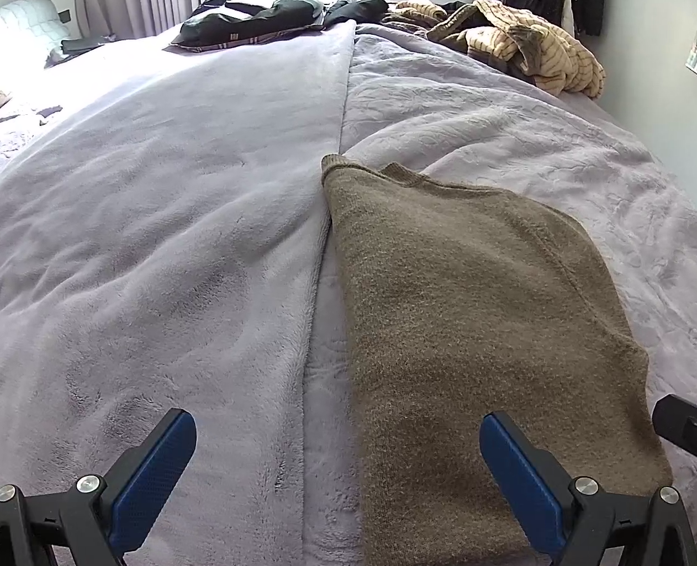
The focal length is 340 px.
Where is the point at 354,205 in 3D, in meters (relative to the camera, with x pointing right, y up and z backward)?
(0.004, 0.055, -0.238)

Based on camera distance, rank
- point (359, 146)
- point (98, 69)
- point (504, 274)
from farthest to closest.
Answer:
point (98, 69) → point (359, 146) → point (504, 274)

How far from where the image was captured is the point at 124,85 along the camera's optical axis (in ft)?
1.538

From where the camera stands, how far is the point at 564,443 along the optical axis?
0.497 ft

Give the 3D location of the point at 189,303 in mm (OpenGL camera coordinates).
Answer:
(-108, -12, -214)

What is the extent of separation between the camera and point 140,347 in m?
0.184

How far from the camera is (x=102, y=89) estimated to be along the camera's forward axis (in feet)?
1.566

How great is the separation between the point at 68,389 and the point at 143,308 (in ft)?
0.249

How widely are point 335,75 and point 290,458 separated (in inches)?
21.41

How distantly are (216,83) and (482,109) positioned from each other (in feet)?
1.314

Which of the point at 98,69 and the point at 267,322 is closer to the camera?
the point at 267,322

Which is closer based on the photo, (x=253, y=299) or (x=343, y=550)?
(x=343, y=550)

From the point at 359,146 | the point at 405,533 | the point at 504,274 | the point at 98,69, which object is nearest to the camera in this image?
the point at 405,533

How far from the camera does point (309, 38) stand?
636 millimetres

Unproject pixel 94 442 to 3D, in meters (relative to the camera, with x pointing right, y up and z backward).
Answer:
(-0.145, -0.087, -0.139)

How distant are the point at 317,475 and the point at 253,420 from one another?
4.6cm

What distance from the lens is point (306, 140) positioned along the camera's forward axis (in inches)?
14.24

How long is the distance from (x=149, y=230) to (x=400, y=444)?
0.819 ft

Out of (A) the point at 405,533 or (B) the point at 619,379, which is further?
(B) the point at 619,379

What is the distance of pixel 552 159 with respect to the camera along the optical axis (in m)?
0.395

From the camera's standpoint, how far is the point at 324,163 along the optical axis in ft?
0.969

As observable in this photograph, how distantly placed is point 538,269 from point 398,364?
0.450 ft

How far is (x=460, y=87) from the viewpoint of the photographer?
1.544 ft
